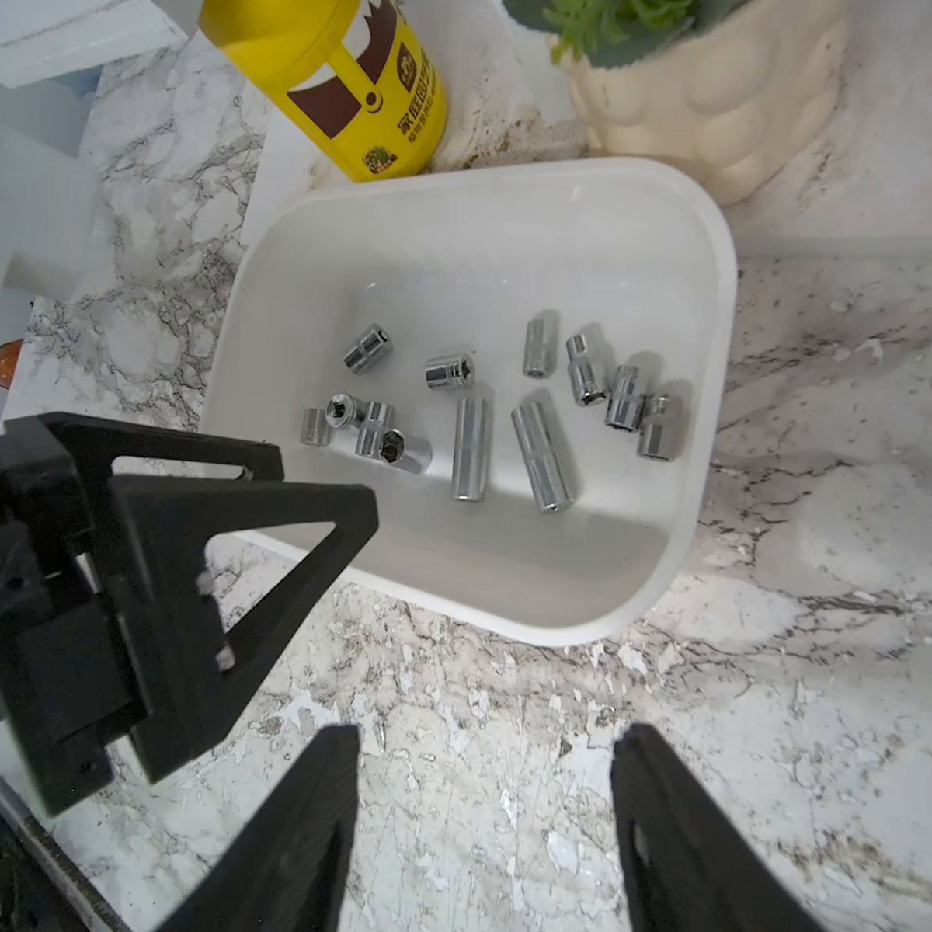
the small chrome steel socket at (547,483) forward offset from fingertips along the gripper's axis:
15.1 cm
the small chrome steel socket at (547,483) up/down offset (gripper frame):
down by 2.8 cm
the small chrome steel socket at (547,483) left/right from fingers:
right by 3.5 cm
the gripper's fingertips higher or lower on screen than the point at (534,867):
higher
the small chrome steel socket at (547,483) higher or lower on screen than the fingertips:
higher
